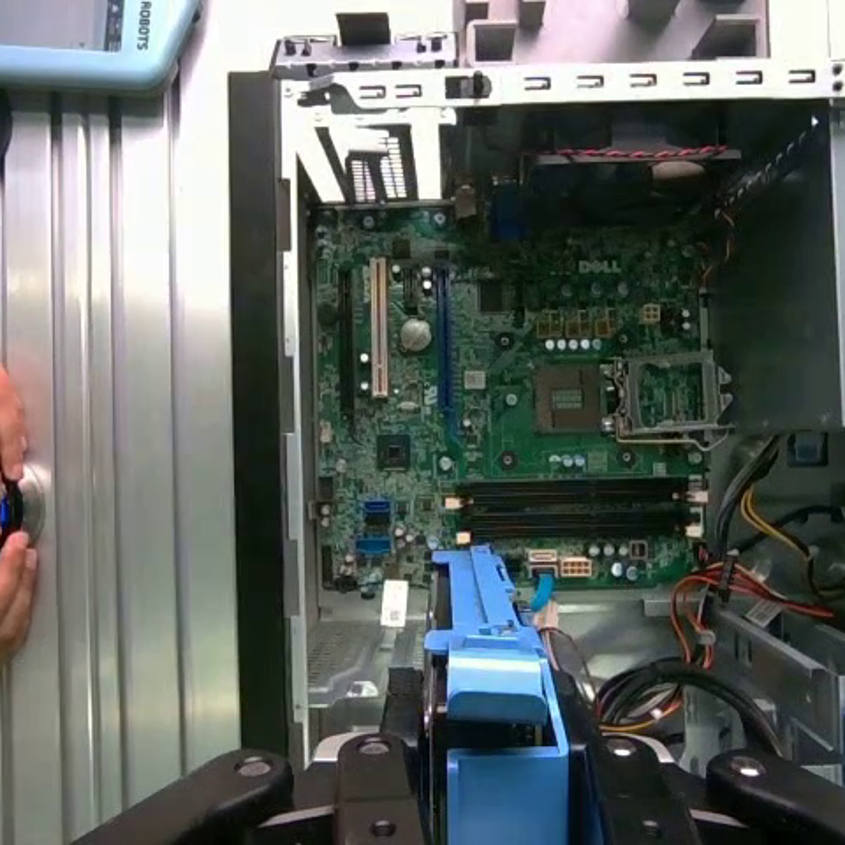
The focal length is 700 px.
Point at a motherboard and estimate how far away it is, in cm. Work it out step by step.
Position in the image: (521, 396)
Edge pixels: (517, 238), (517, 580)
Apparent span = 580 - 238 = 342 px
Actual span ≈ 21.5 cm
Distance from the camera = focal length · actual span / apparent span = 700 · 21.5 / 342 = 44.0 cm
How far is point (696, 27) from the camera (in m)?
0.457
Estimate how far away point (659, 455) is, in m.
0.439
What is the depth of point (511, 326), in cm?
44.1
